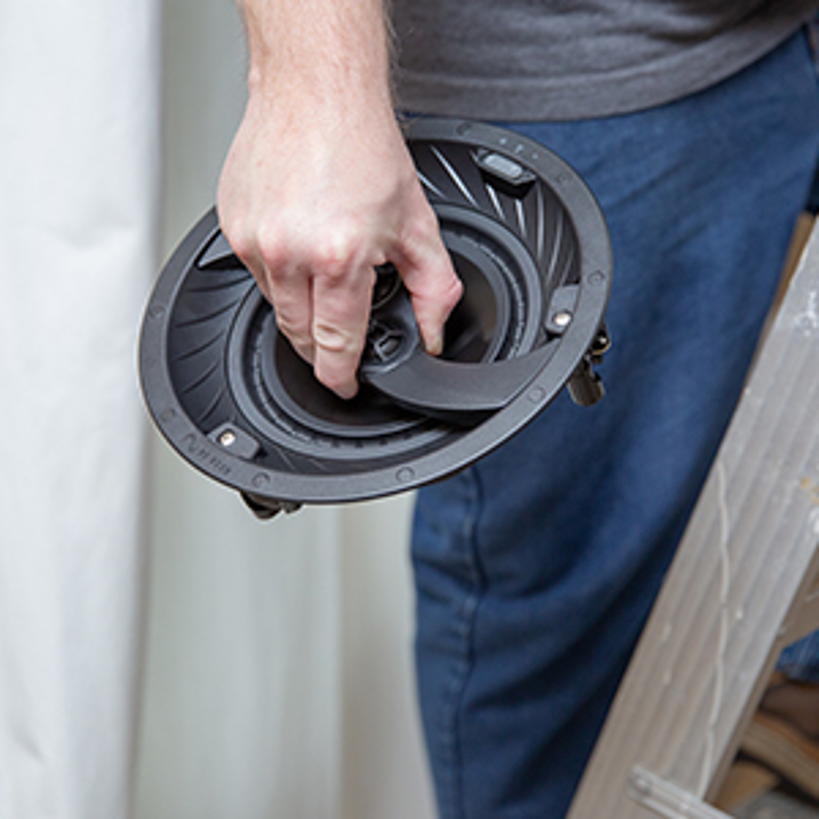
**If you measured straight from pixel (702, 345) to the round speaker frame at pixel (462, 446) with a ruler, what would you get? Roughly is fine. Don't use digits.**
Sixteen inches

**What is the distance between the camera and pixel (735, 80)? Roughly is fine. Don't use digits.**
Forty-two inches

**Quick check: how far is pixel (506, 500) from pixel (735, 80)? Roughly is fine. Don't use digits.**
Twelve inches

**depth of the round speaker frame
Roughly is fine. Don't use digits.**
Twenty-nine inches

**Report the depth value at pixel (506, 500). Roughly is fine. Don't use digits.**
Forty-three inches

